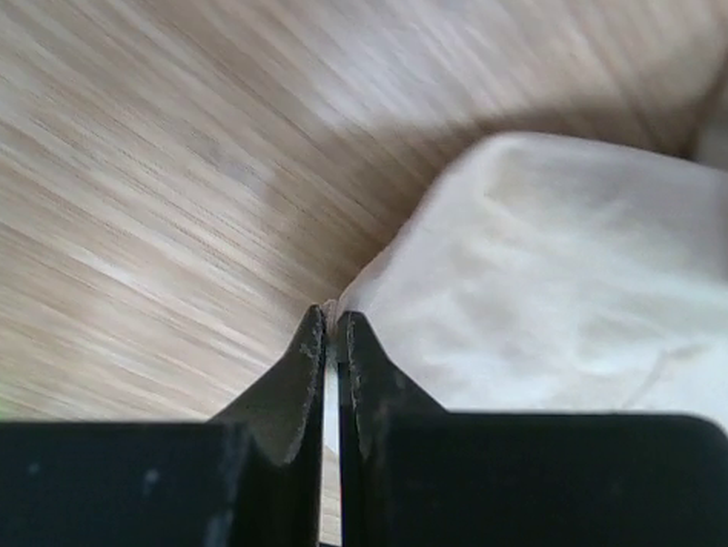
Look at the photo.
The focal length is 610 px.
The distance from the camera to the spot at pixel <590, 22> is 6 in.
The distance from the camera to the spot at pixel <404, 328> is 8 in.
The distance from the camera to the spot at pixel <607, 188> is 7 in.
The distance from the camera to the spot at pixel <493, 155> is 7 in.
